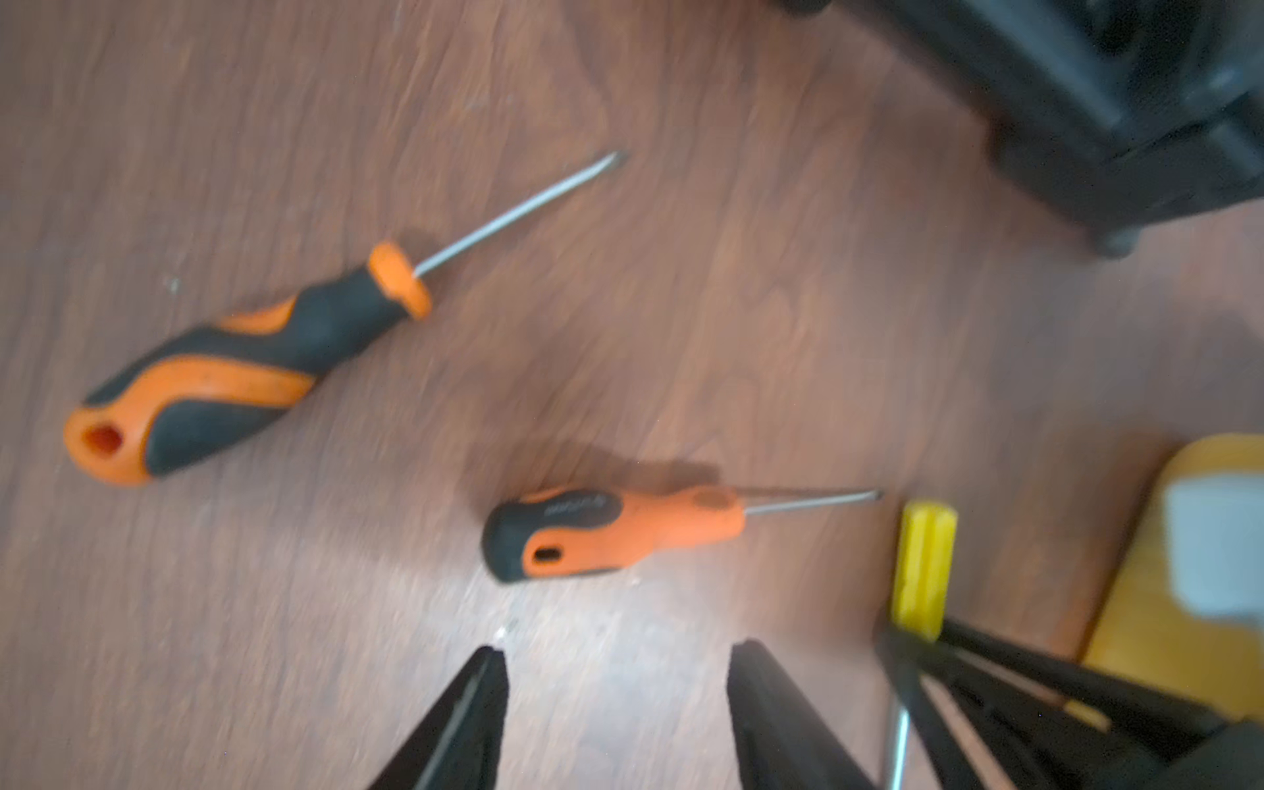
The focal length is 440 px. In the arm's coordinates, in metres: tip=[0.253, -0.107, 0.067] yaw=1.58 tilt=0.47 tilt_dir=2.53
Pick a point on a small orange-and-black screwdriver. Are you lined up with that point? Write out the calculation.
Small orange-and-black screwdriver: at (615, 528)
Going straight down, the gripper lands at: (589, 584)
Offset right in the image ≈ 0.008 m
Offset up in the image ≈ 0.015 m
Image right, in the arm's axes = (cos(yaw), sin(yaw)) = (cos(1.58), sin(1.58)) = (-0.009, 1.000)
Image up, in the arm's axes = (-sin(yaw), cos(yaw)) = (-1.000, -0.009)
Move = offset right * image right + offset up * image up = 0.008 * (-0.009, 1.000) + 0.015 * (-1.000, -0.009) = (-0.015, 0.008) m
New position = tip + move = (0.253, -0.107) + (-0.015, 0.008) = (0.238, -0.099) m
Length of the move = sqrt((-0.015)^2 + 0.008^2) = 0.017 m
Lined up (within 0.02 m)? 0.017 < 0.02, so yes
